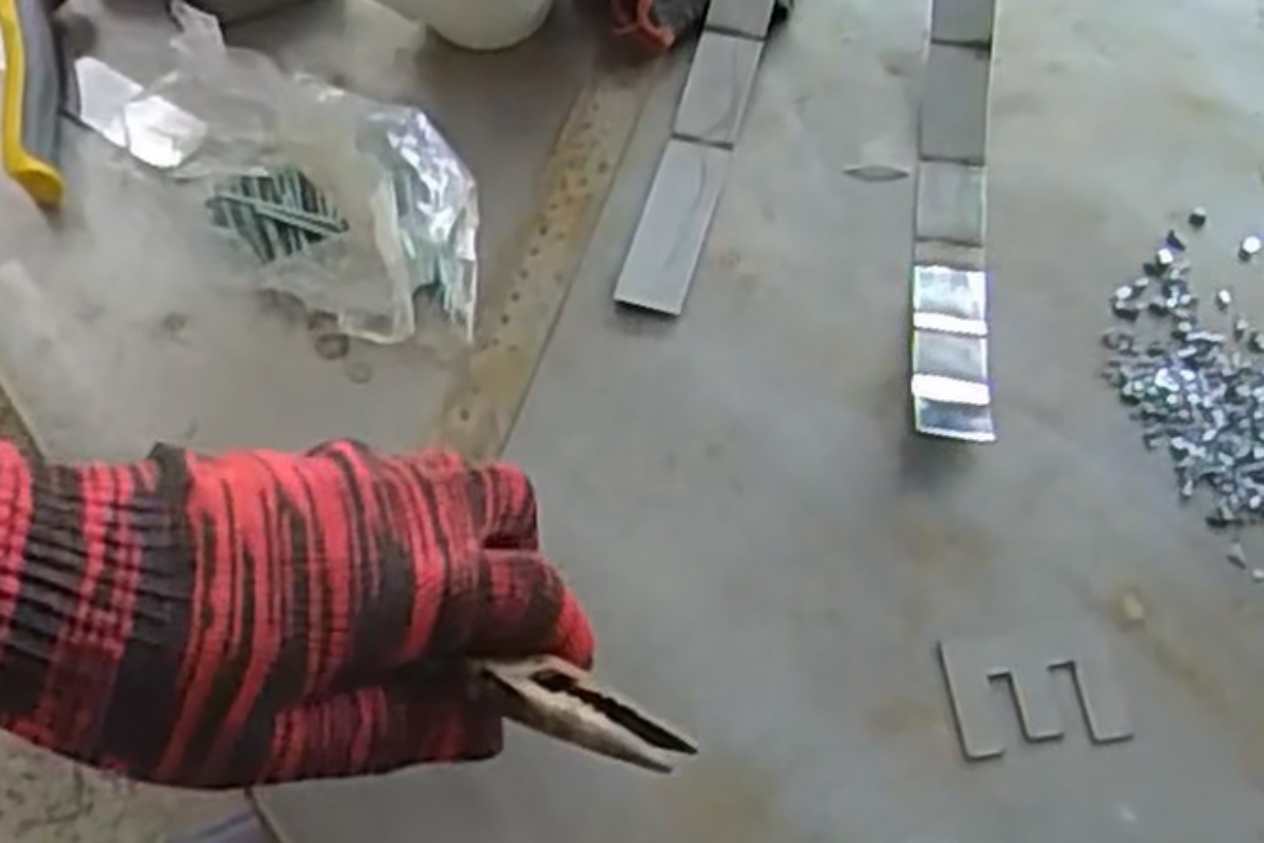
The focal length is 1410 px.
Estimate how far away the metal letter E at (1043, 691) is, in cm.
45.0
